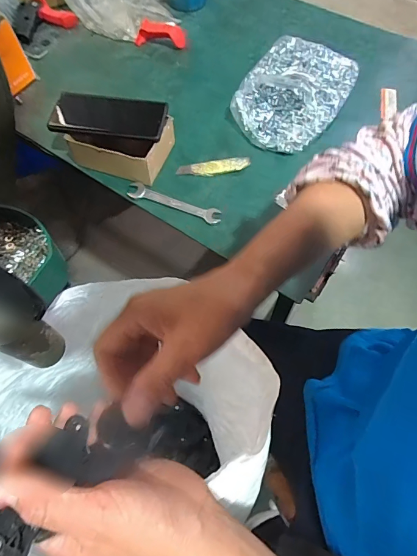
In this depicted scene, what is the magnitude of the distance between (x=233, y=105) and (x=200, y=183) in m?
0.134

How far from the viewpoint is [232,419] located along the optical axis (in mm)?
548

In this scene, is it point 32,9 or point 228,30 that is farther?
point 228,30

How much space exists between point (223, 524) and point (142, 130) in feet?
1.479

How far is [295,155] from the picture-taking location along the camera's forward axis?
0.576m

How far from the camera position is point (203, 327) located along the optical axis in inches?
9.58

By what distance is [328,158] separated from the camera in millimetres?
310

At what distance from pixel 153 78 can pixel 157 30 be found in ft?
0.282

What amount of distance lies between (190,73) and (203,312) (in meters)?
0.549

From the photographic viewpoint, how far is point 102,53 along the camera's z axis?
636 millimetres

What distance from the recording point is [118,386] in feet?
0.867

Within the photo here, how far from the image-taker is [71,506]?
199 mm

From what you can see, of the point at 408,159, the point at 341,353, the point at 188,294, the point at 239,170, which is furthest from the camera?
the point at 239,170

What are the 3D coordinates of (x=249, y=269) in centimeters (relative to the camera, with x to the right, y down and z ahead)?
(2.9, -0.6, 26.4)

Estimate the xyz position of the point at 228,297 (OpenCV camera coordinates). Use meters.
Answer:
(0.014, 0.013, 0.251)

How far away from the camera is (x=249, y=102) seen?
60.5cm

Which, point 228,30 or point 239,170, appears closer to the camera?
point 239,170

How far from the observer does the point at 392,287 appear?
1062mm

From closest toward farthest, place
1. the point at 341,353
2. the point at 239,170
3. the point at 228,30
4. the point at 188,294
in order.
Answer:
the point at 188,294, the point at 341,353, the point at 239,170, the point at 228,30

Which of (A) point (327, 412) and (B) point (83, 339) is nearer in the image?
(A) point (327, 412)

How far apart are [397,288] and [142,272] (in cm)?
79.4

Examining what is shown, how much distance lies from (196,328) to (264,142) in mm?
421

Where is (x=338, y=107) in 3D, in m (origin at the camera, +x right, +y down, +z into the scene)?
(0.206, -0.271, 0.597)
